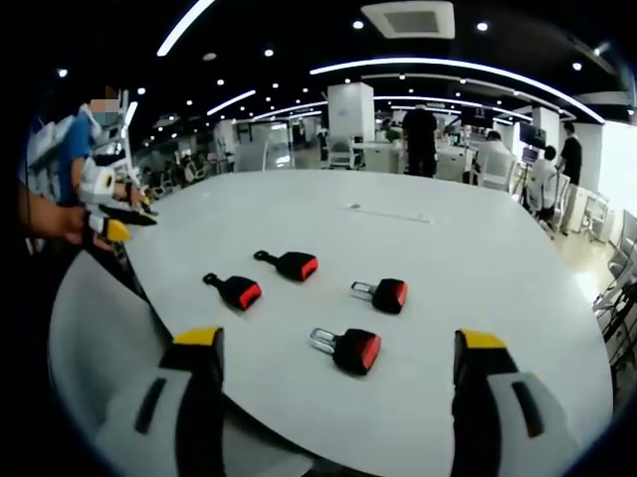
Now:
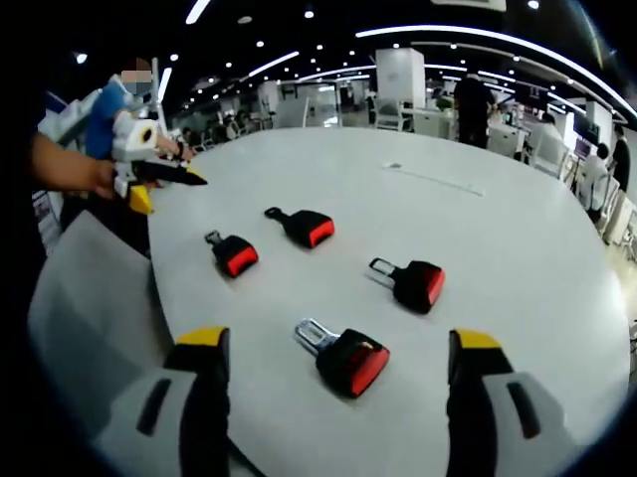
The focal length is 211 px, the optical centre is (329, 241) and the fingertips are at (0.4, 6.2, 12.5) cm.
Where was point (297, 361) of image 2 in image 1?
[313, 359]
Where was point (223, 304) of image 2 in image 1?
[240, 331]
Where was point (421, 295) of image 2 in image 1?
[393, 301]
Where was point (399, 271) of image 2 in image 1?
[373, 288]
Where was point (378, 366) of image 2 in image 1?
[376, 348]
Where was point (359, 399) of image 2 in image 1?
[368, 374]
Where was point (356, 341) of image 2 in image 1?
[357, 333]
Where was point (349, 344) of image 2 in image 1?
[353, 336]
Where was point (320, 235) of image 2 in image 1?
[309, 270]
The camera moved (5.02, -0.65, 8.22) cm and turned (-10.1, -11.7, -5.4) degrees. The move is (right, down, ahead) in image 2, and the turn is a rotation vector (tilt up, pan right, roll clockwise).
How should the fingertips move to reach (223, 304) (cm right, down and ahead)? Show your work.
In image 1: (240, 331)
Lens distortion: large, but it mostly cancels out here
Without the rotation = (240, 331) rotated by (10.1, 11.7, 5.4) degrees = (285, 280)
Parallax in x = 285 − 223 = 62 px
Pixels from centre = 285 − 329 = -44 px
Depth = (focal length × move right − pixels from centre × move ahead) ÷ parallax = (211 × 5.02 − (-44) × 8.22) ÷ 62 = (1059.22 − (-361.68)) ÷ 62 = 1420.9 ÷ 62 = 22.9 cm
Right of the camera ≈ -13.1 cm
Down from the camera ≈ 7.8 cm
Offset = (right, down, depth) − fingertips = (-13.1, 7.8, 22.9) − (0.4, 6.2, 12.5) = (-13.5, 1.6, 10.4) cm
Between the fingers? no
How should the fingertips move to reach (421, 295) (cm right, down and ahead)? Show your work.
In image 1: (393, 301)
Lens distortion: small
Without the rotation = (393, 301) rotated by (10.1, 11.7, 5.4) degrees = (436, 274)
Parallax in y = 274 − 295 = -21 px
Pixels from centre = 274 − 241 = 33 px
Depth = (focal length × move down − pixels from centre × move ahead) ÷ parallax = (211 × (-0.65) − 33 × 8.22) ÷ (-21) = (-137.15 − 271.26) ÷ (-21) = -408.41 ÷ (-21) = 19.4 cm
Right of the camera ≈ 9.3 cm
Down from the camera ≈ 5.5 cm
Offset = (right, down, depth) − fingertips = (9.3, 5.5, 19.4) − (0.4, 6.2, 12.5) = (8.9, -0.7, 6.9) cm
Between the fingers? no
